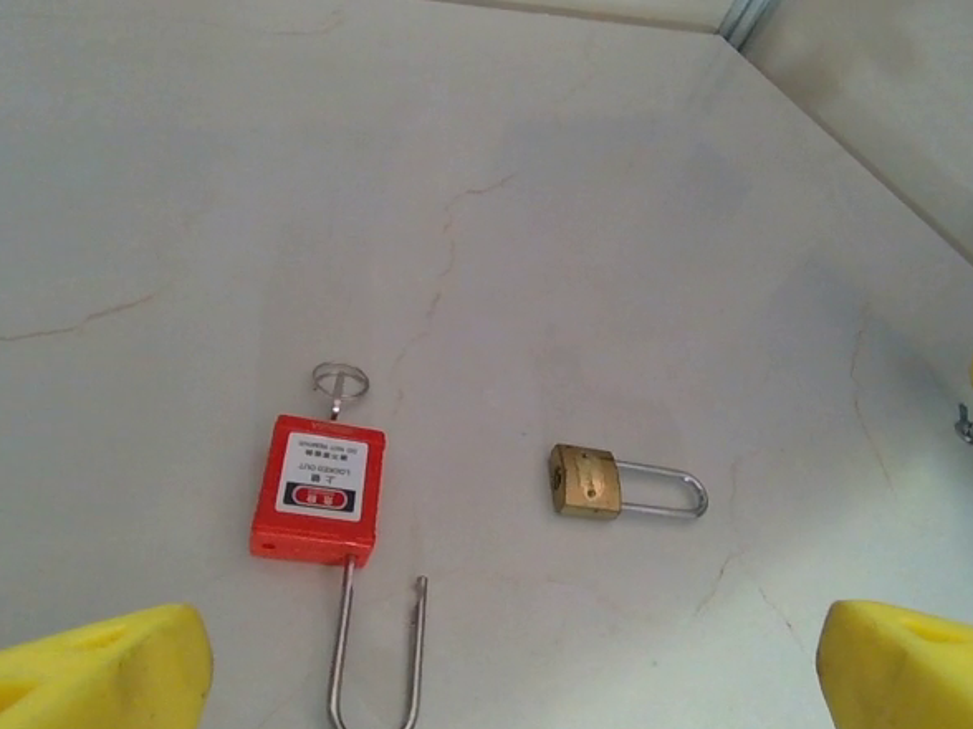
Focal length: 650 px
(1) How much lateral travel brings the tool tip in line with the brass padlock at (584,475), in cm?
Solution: 3.1 cm right to line up with the brass padlock at (584,475).
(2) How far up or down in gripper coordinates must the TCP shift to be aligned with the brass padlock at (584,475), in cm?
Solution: For the arm to point straight at the brass padlock at (584,475), its up/down shift in the gripper frame is 7.2 cm down.
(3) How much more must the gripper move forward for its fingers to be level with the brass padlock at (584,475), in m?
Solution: That'd be 0.156 m.
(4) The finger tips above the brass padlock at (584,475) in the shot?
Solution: No.
